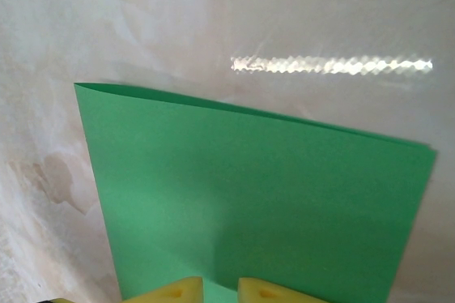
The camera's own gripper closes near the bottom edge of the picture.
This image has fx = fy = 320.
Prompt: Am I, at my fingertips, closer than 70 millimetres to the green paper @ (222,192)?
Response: Yep

